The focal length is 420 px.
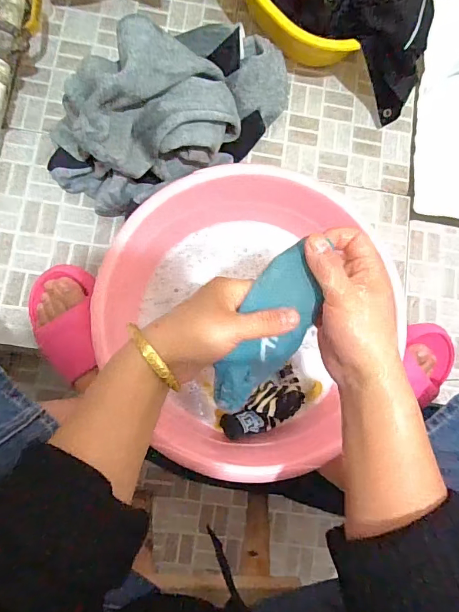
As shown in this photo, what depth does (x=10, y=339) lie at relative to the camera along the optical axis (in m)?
0.55

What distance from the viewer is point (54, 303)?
1.612 ft

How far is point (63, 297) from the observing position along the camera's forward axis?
48.1cm

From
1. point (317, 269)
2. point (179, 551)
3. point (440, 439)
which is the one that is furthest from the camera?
point (179, 551)

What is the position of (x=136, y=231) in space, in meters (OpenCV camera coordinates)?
(-0.101, -0.081, 0.454)

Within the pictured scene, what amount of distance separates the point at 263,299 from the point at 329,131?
39.8 centimetres

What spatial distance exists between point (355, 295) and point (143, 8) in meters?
0.55

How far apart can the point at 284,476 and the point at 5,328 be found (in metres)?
0.40

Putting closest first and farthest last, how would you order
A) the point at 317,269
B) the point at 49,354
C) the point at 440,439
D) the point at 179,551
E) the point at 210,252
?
the point at 317,269 → the point at 440,439 → the point at 49,354 → the point at 210,252 → the point at 179,551

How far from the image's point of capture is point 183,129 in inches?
17.54

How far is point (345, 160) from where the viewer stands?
2.008 feet

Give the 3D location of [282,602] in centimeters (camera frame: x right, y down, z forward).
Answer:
(5.2, 29.0, 40.7)

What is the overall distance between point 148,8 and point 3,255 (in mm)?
402

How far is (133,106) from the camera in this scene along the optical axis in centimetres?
44.3

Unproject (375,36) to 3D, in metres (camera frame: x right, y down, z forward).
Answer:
(0.183, -0.338, 0.520)

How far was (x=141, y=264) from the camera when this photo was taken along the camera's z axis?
505 mm

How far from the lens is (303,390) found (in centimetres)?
52.7

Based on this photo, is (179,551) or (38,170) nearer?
(38,170)

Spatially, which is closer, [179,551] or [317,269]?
[317,269]

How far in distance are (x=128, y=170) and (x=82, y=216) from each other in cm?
13.0

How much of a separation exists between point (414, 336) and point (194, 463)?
0.31m

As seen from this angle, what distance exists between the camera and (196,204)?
542 millimetres

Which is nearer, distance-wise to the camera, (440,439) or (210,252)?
(440,439)
